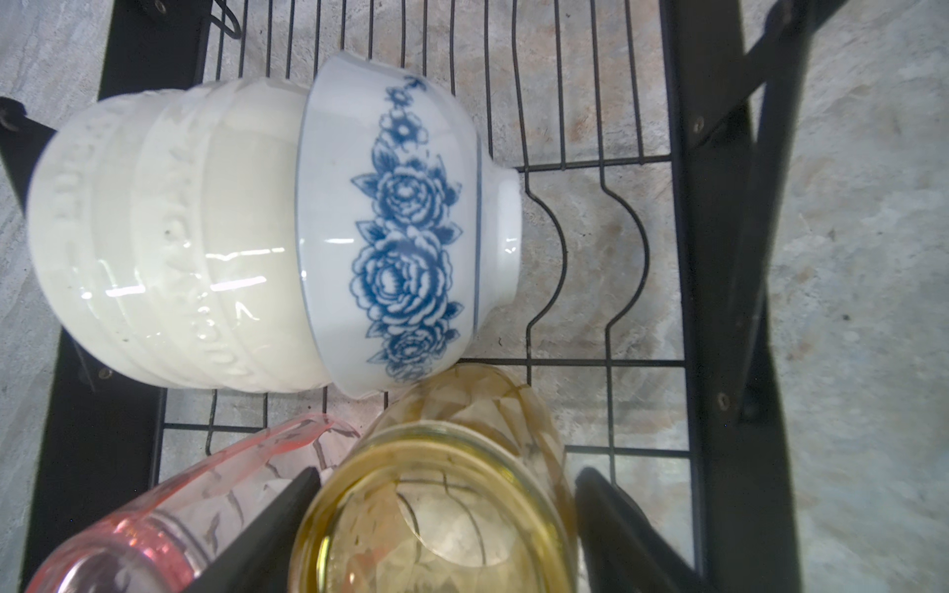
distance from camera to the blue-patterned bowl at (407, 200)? 3.2 inches
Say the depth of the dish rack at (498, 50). 7.9 inches
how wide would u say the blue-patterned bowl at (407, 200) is 2.6 inches
